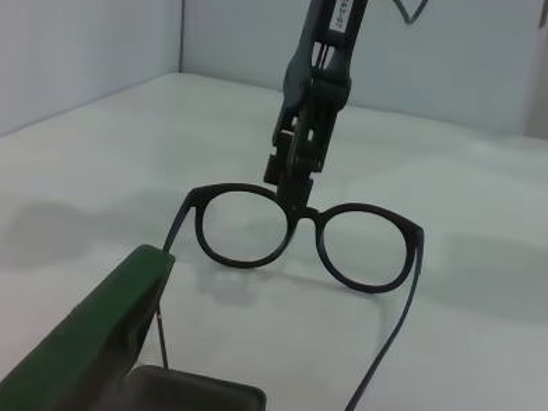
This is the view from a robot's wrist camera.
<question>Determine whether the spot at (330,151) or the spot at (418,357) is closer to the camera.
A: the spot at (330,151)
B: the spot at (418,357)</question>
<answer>B</answer>
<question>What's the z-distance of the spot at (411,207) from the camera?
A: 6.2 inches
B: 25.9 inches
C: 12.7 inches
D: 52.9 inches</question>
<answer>B</answer>
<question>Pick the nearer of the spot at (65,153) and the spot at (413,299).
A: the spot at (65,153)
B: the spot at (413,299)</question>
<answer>B</answer>
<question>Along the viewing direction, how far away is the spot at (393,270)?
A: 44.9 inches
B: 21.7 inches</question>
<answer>B</answer>
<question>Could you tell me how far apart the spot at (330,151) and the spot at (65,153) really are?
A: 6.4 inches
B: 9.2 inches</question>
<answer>B</answer>
